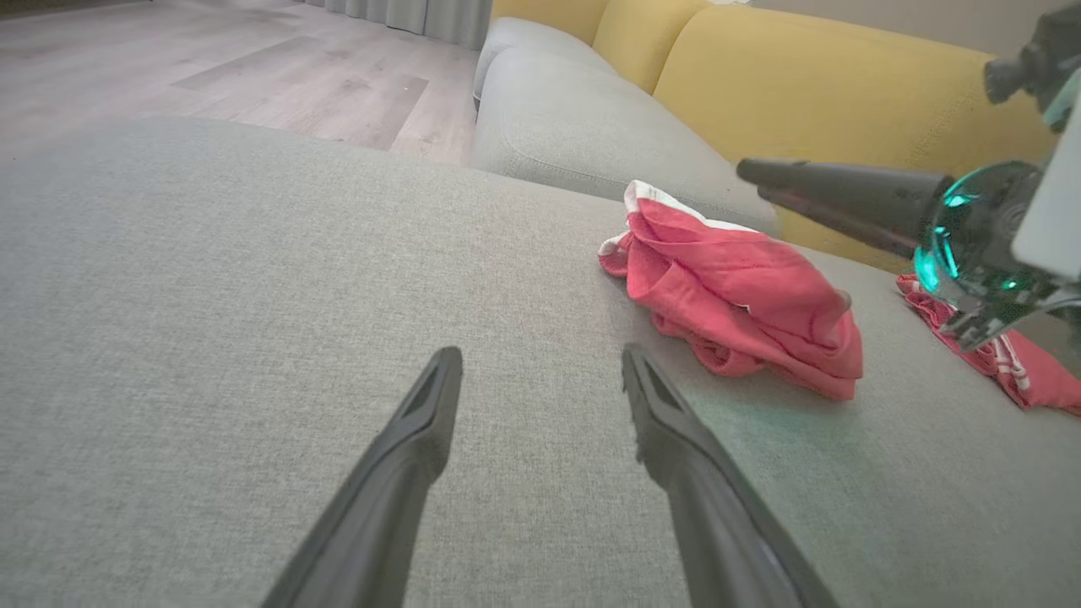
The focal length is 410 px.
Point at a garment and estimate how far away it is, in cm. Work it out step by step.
Location: (743, 296)
Endpoints: (601, 244), (862, 356)
Size in the image = √((862 - 601)² + (356 - 244)²) = 284 px
Physical size ≈ 18.1 cm
Distance = focal length · physical size / size in the image = 410 · 18.1 / 284 = 26.1 cm
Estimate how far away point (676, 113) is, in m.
1.329
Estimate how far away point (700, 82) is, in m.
1.225
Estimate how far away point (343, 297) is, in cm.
22.7
